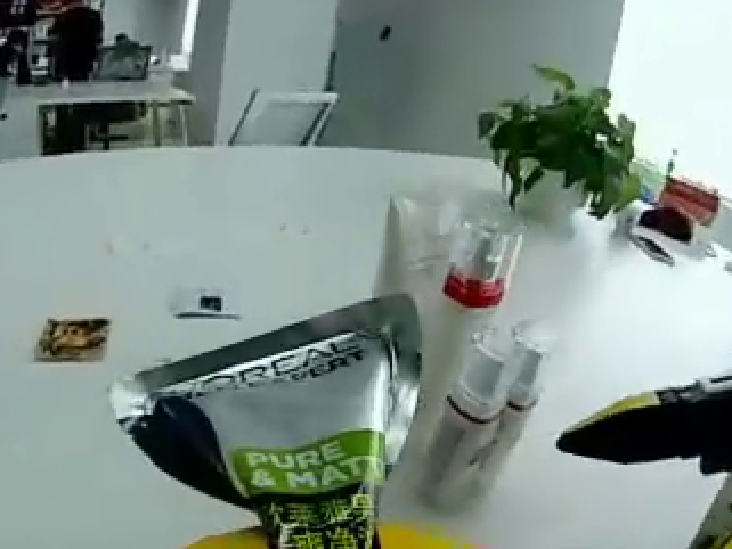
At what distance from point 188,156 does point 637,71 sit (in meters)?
2.259

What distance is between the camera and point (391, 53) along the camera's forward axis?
3299 millimetres

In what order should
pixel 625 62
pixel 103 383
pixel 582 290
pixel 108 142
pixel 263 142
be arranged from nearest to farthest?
pixel 103 383
pixel 582 290
pixel 263 142
pixel 625 62
pixel 108 142

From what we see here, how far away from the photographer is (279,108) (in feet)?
4.253

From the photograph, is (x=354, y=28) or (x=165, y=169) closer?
(x=165, y=169)

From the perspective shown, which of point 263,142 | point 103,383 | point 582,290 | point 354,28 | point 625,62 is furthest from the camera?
point 354,28

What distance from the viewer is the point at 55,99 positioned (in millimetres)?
1936

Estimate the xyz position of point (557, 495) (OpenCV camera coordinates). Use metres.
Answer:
(0.145, 0.160, 0.311)

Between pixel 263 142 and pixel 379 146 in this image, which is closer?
pixel 263 142

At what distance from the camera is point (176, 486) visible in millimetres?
261

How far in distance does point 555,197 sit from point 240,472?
40.35 inches

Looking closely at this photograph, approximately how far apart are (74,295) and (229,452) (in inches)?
16.32

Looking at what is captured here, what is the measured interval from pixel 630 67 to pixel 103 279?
2.598 m

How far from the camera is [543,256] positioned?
2.686ft

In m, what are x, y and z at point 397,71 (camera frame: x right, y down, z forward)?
(0.248, -1.469, 3.283)

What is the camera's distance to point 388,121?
134.71 inches

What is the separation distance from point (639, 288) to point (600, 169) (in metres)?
0.259

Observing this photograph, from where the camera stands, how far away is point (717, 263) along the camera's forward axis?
1223 millimetres

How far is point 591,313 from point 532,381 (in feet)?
1.415

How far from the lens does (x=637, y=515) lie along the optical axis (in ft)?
0.974

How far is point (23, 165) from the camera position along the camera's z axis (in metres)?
0.819

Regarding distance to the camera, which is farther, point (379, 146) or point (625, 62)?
point (379, 146)

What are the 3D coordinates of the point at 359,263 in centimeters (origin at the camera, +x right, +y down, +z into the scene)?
(-0.9, -1.5, 62.4)
